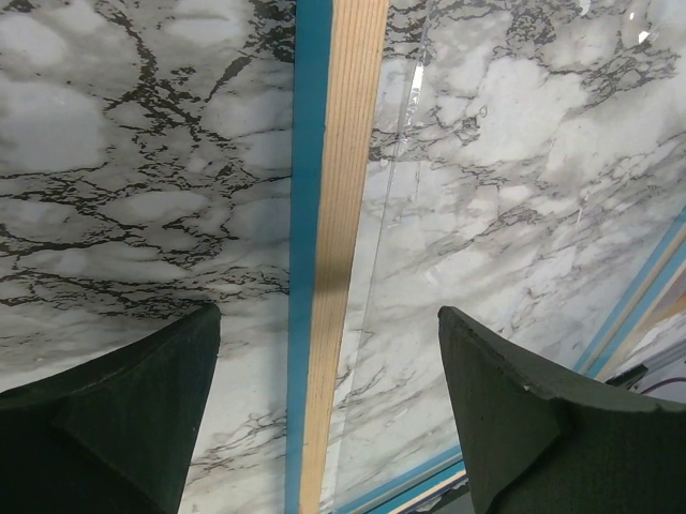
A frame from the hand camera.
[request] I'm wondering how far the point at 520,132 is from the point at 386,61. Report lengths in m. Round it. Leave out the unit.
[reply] 0.08
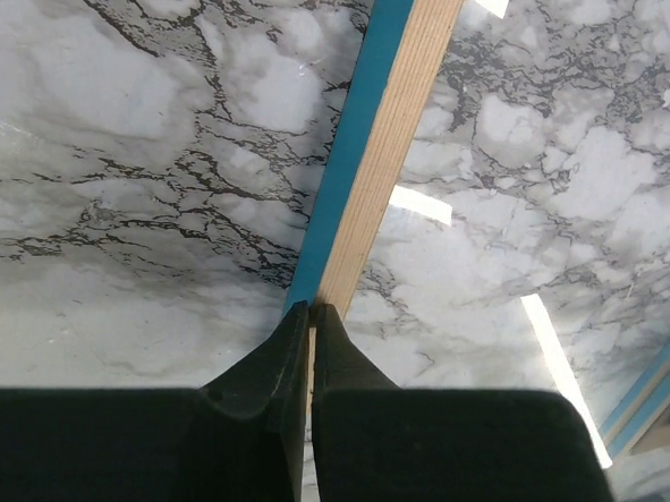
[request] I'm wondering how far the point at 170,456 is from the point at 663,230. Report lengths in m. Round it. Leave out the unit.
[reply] 0.29
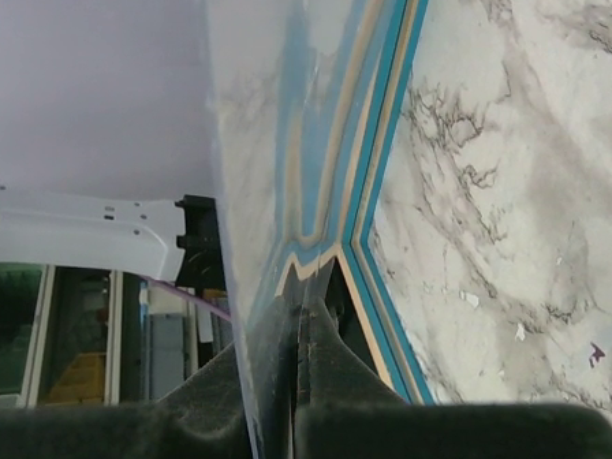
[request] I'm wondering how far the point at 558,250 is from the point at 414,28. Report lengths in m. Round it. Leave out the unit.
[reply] 0.17
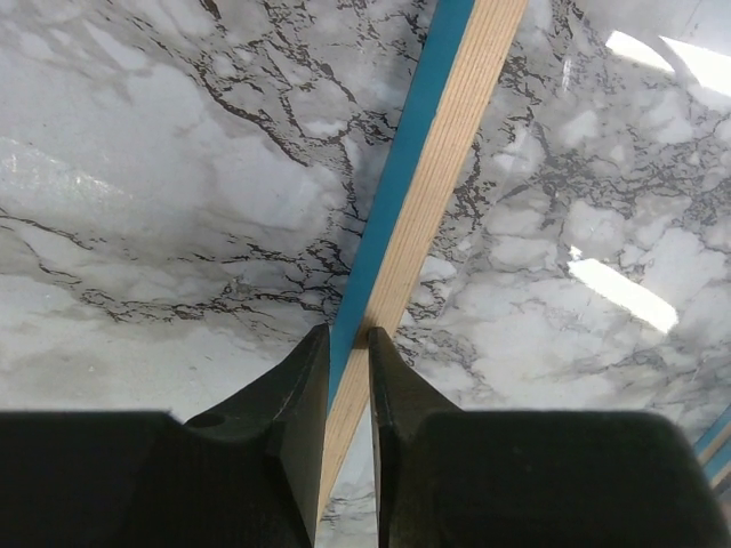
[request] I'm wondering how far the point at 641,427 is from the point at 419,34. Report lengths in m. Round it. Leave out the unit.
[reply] 0.12
